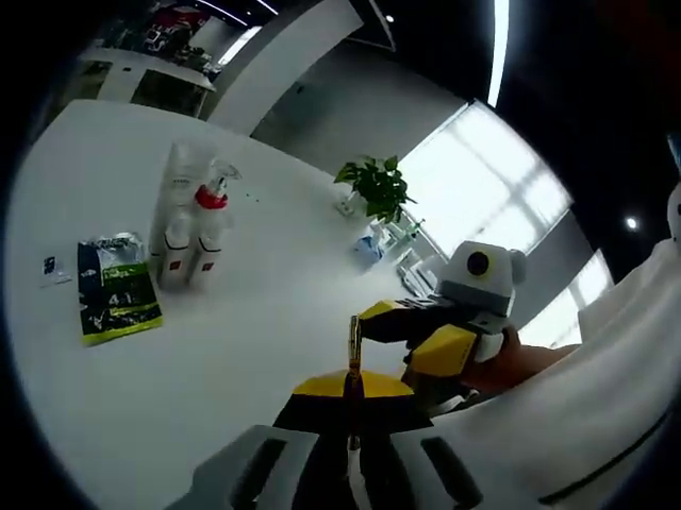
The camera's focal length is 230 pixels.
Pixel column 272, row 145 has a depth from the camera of 2.83m.
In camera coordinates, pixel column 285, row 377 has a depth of 0.28m.
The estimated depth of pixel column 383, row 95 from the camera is 2.19m.
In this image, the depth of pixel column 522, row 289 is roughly 1.91m.
